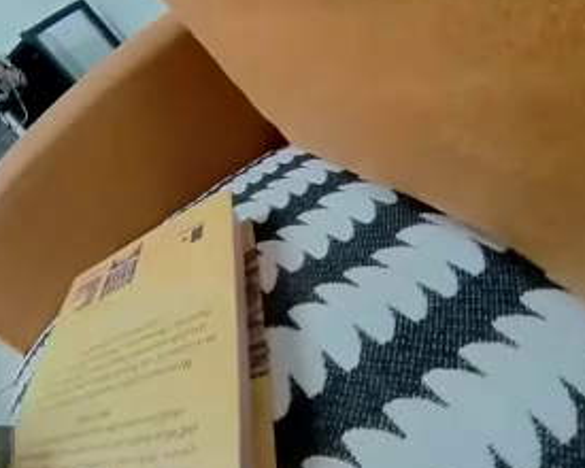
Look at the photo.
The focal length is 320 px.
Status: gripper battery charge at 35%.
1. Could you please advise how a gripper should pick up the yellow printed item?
Please grip it gently across its thickness, holding it firmly closed so the pages and cover don't bend.
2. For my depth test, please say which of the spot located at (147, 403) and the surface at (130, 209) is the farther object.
The surface at (130, 209), it's more distant.
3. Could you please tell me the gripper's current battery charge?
It is at 35%.
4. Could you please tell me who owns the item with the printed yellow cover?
I'm sorry, but the photo can't tell me who owns it.
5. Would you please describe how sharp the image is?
Rather soft and slightly blurry.
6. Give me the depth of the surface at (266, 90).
Close to 229 mm.
